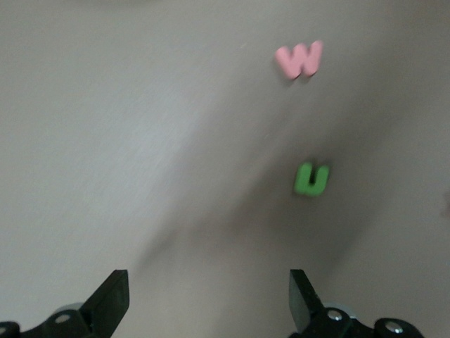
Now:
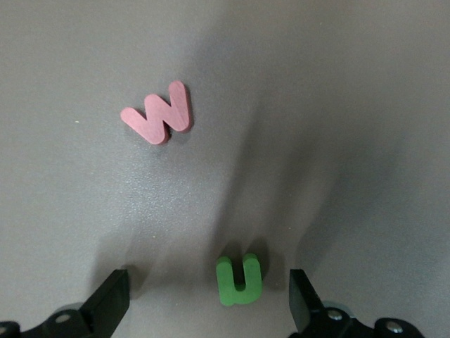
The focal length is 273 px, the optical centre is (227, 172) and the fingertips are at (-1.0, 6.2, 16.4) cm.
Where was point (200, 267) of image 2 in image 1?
[287, 166]
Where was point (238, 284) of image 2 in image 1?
[310, 182]
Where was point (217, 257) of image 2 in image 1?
[301, 162]
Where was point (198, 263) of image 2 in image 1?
[287, 162]
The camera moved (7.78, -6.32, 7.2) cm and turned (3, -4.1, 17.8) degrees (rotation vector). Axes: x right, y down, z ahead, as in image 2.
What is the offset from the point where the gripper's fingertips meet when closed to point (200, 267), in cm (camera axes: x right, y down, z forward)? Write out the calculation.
Match in image 1: (287, 166)
Lens distortion: small
With the camera's turn undone = (287, 166) rotated by (-3, 4.1, -17.8) degrees = (305, 159)
Disparity in y = 159 - 267 = -108 px
Pixels from centre = 159 - 172 = -13 px
Depth = (focal length * move down - pixels from centre * move ahead) / disparity = (273 * (-6.32) - (-13) * 7.2) / (-108) = (-1725.36 - (-93.6)) / (-108) = -1631.76 / (-108) = 15.1 cm
Right of the camera = (x - centre x) * depth / focal length = (200 - 227) * 15.1 / 273 = -1.5 cm
Down from the camera = (y - centre y) * depth / focal length = (267 - 172) * 15.1 / 273 = 5.3 cm
From the fingertips = (right, down, depth) - fingertips = (-1.5, 5.3, 15.1) - (-1.0, 6.2, 16.4) = (-0.5, -0.9, -1.3) cm
Between the fingers? maybe
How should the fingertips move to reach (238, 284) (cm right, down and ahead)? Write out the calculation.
Match in image 1: (310, 182)
Lens distortion: small
With the camera's turn undone = (310, 182) rotated by (-3, 4.1, -17.8) degrees = (333, 167)
Disparity in y = 167 - 284 = -117 px
Pixels from centre = 167 - 172 = -5 px
Depth = (focal length * move down - pixels from centre * move ahead) / disparity = (273 * (-6.32) - (-5) * 7.2) / (-117) = (-1725.36 - (-36)) / (-117) = -1689.36 / (-117) = 14.4 cm
Right of the camera = (x - centre x) * depth / focal length = (238 - 227) * 14.4 / 273 = 0.6 cm
Down from the camera = (y - centre y) * depth / focal length = (284 - 172) * 14.4 / 273 = 5.9 cm
From the fingertips = (right, down, depth) - fingertips = (0.6, 5.9, 14.4) - (-1.0, 6.2, 16.4) = (1.6, -0.3, -2.0) cm
Between the fingers? yes
